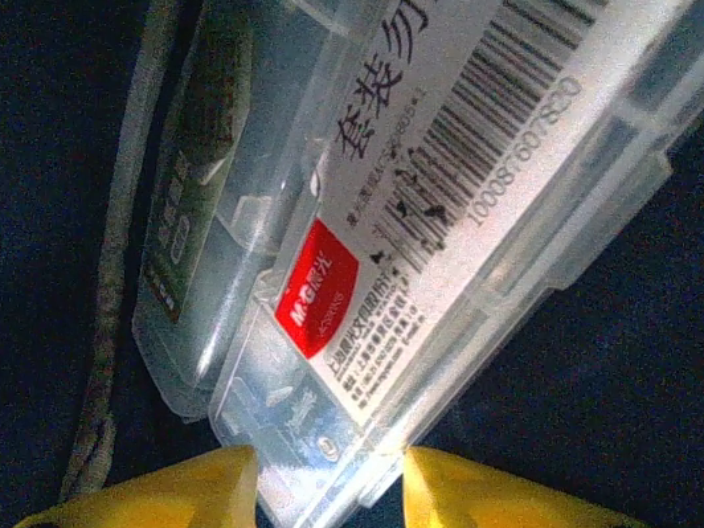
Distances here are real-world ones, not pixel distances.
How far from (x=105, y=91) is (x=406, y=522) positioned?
0.10m

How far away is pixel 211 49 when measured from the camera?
0.09 meters

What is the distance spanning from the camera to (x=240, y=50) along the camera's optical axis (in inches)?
3.42

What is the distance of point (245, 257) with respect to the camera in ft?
0.30

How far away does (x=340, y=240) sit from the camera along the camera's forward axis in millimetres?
79

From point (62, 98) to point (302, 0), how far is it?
50 millimetres

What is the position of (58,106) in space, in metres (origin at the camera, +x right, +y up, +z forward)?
(-0.054, 0.029, 0.094)

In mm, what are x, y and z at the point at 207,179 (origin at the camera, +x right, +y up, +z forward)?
(-27, 16, 97)

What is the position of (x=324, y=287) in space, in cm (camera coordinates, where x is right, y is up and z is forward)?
(-0.4, -0.4, 8.3)

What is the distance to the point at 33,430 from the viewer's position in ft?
0.37

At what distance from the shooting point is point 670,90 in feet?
0.18

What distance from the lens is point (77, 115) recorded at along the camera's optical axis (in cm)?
9.8

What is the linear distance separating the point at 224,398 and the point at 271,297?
0.03 metres

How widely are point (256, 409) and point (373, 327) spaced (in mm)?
36

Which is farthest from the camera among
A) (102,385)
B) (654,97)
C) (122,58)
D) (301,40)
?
(102,385)

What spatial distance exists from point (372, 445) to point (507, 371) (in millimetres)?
24

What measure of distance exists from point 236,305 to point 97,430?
67mm

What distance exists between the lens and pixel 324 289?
0.08 metres

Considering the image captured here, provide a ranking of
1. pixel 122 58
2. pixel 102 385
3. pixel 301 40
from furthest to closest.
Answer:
pixel 102 385 > pixel 122 58 > pixel 301 40

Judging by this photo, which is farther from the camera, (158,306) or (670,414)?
(158,306)

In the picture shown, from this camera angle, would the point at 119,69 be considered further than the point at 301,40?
Yes

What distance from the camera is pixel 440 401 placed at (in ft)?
0.25

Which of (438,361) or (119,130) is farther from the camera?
(119,130)
